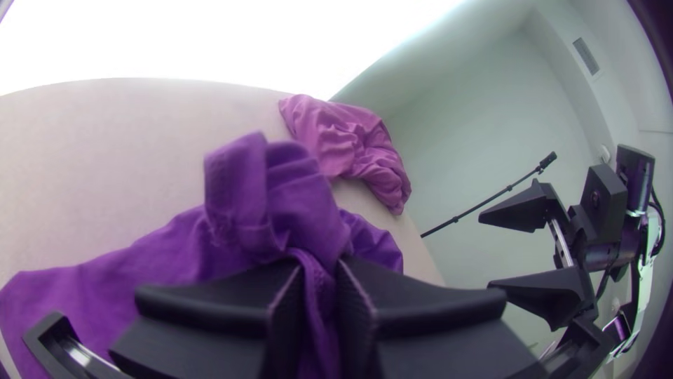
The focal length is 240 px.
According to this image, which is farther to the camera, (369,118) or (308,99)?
(369,118)

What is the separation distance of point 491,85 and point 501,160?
47.9 cm

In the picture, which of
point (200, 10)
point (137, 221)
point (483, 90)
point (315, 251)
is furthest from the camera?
point (483, 90)

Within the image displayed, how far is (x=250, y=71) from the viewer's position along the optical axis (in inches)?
21.02

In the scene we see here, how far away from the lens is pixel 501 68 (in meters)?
1.062

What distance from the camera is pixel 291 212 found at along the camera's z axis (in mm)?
96

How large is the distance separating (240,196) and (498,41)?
72.19 inches

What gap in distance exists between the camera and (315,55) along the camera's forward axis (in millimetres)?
599

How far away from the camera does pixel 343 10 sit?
0.489 m

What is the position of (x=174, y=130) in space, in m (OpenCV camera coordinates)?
(-0.128, -0.057, 0.181)

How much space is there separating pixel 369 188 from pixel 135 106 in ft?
1.187

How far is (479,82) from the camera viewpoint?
46.19 inches

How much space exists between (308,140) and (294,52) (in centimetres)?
39.8

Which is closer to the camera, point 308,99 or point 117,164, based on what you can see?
point 117,164

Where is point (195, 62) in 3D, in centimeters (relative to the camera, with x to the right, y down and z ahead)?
(-25.8, -27.5, 40.2)

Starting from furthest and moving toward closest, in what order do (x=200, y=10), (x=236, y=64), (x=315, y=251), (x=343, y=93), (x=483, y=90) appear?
1. (x=483, y=90)
2. (x=343, y=93)
3. (x=236, y=64)
4. (x=200, y=10)
5. (x=315, y=251)

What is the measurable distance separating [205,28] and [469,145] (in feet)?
4.880

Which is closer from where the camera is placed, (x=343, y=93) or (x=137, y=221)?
(x=137, y=221)

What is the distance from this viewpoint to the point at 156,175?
0.152 metres

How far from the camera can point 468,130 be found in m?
1.273

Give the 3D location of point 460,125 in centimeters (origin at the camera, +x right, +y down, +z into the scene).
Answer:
(89.3, -43.1, 129.7)

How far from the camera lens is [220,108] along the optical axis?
0.238 metres

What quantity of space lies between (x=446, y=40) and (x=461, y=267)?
1.416 meters
